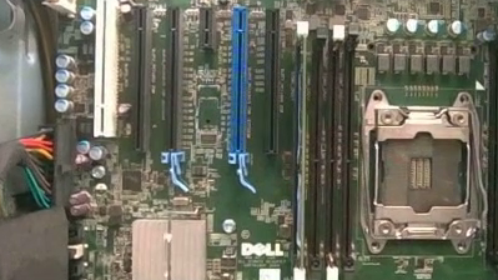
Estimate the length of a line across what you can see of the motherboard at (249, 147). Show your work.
Physical size ≈ 26.4 cm
Edges: (77, 146), (490, 150)
Apparent size = √((490 − 77)² + (150 − 146)²) = 413 px
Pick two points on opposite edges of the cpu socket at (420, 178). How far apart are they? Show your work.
Physical size ≈ 8.5 cm
Edges: (420, 106), (420, 239)
Apparent size = 239 − 106 = 133 px
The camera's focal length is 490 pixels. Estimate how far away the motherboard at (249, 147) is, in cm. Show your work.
Distance from the camera = focal length × physical size ÷ apparent size = 490 × 26.4 ÷ 413 = 31.3 cm
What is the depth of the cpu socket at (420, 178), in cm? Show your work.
Distance from the camera = focal length × physical size ÷ apparent size = 490 × 8.5 ÷ 133 = 31.3 cm
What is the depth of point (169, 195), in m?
0.31
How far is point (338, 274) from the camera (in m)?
0.31
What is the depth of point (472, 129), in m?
0.32
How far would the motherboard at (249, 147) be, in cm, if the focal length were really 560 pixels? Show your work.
Distance from the camera = focal length × physical size ÷ apparent size = 560 × 26.4 ÷ 413 = 35.8 cm
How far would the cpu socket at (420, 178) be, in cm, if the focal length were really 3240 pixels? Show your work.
Distance from the camera = focal length × physical size ÷ apparent size = 3240 × 8.5 ÷ 133 = 207.1 cm
